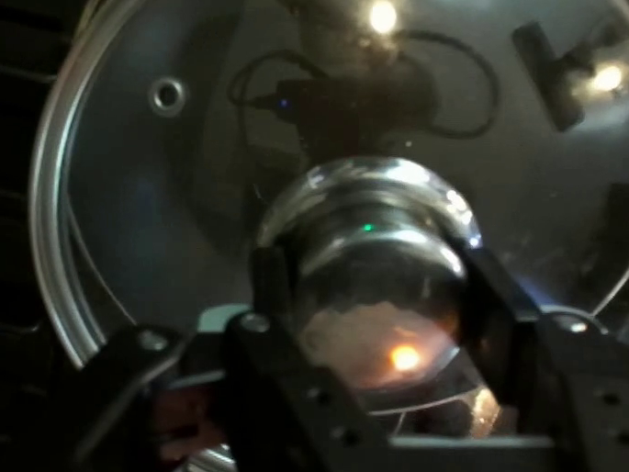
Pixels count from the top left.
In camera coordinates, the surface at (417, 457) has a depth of 9.3 cm.
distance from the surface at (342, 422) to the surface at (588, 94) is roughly 12.7 cm
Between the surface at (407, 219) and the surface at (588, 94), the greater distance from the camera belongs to the surface at (588, 94).
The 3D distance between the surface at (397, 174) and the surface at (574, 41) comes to 5.7 cm.
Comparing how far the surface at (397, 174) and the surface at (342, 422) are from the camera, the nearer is the surface at (342, 422).
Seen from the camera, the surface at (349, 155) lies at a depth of 18.1 cm.
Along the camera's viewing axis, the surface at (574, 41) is 17.5 cm out.
